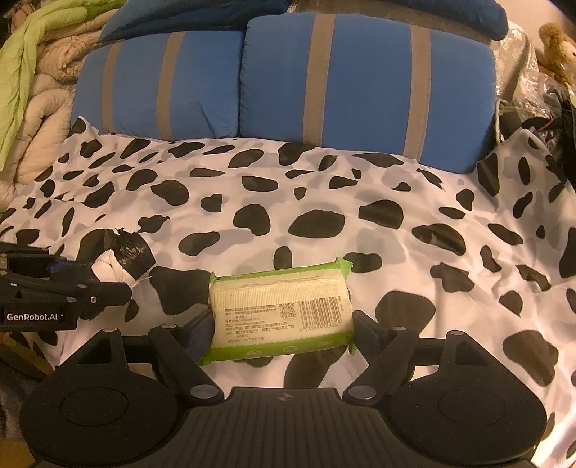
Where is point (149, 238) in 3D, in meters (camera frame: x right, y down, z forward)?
(-0.206, -0.019, 0.379)

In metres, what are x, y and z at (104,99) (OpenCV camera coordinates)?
(-0.529, -0.446, 0.572)

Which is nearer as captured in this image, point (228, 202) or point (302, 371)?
point (302, 371)

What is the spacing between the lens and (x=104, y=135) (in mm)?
634

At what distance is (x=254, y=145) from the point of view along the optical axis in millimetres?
575

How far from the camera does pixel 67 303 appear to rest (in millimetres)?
120

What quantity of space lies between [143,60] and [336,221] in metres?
0.668

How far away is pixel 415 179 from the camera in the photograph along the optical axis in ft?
1.434

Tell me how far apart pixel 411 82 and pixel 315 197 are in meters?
0.330

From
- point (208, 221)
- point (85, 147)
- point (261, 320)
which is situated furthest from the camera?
point (85, 147)

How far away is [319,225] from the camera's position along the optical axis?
0.388 meters

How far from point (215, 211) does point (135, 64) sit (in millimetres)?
546

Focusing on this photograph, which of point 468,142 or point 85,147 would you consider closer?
point 468,142

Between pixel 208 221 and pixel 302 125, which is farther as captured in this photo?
pixel 302 125

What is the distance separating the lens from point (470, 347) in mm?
71

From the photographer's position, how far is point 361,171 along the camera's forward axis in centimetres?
48.6

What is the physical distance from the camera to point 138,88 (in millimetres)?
558

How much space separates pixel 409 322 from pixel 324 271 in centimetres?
18.2

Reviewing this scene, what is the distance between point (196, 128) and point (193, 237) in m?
0.375

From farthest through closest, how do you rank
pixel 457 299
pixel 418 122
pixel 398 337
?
pixel 418 122, pixel 457 299, pixel 398 337

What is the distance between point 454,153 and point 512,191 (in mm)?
153

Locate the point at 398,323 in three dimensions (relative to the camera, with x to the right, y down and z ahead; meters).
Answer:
(0.124, 0.079, 0.267)

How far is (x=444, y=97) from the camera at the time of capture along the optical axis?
41.9cm
